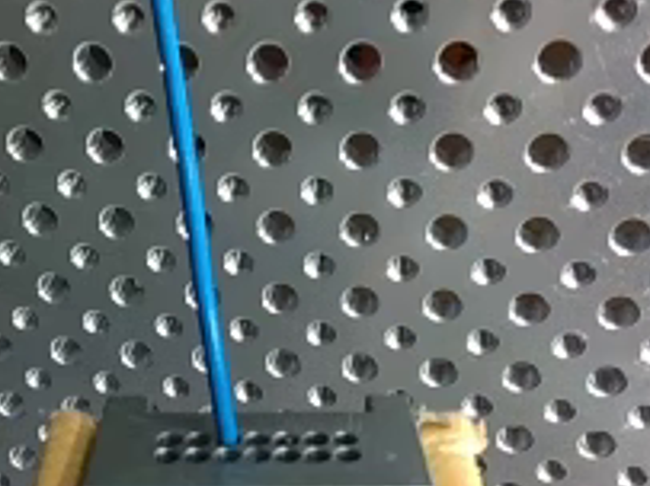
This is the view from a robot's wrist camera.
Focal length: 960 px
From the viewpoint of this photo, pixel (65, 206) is 23.5 cm away.
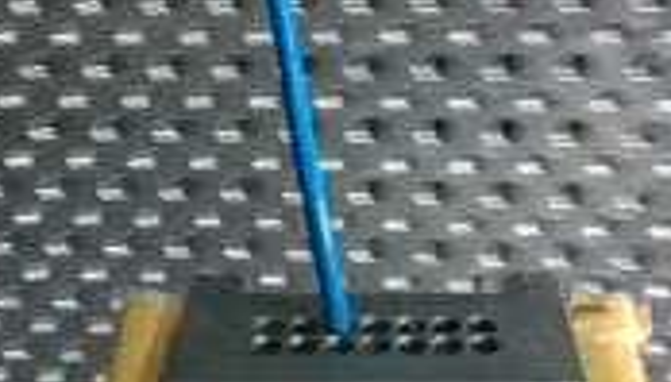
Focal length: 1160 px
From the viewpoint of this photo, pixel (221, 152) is 35.7 cm away.
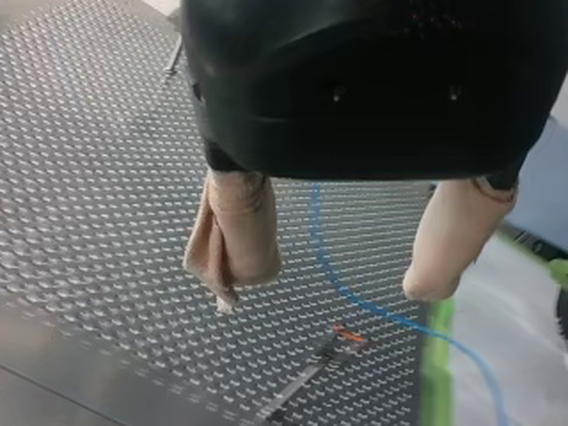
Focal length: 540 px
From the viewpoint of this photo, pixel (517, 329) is 90.9 cm away.
